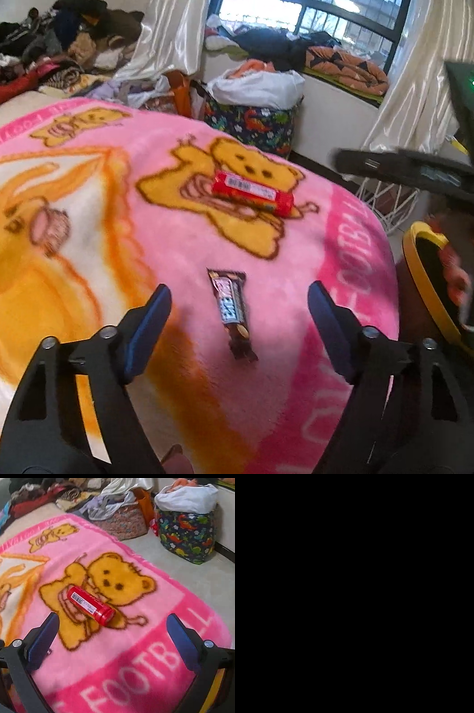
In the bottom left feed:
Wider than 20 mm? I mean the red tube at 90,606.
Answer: yes
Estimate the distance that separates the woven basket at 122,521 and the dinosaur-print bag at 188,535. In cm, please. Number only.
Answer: 59.9
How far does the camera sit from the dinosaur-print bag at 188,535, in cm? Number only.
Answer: 85.6
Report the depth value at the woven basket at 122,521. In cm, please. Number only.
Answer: 119.5
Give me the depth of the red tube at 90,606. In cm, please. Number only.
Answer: 21.7
